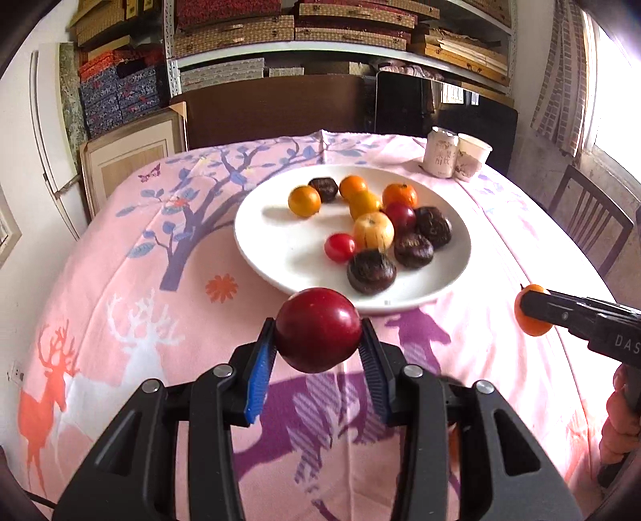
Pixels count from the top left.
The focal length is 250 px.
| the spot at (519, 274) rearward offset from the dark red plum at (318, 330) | 14 cm |
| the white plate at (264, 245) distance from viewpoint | 25 cm |
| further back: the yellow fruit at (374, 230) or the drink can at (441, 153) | The drink can |
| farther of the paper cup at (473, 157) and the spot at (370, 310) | The paper cup at (473, 157) |
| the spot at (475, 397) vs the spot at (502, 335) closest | The spot at (475, 397) |
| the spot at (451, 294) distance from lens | 22 cm |
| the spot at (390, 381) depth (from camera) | 7 cm |
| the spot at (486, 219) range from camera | 31 cm |
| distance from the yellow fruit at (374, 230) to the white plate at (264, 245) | 11 cm |
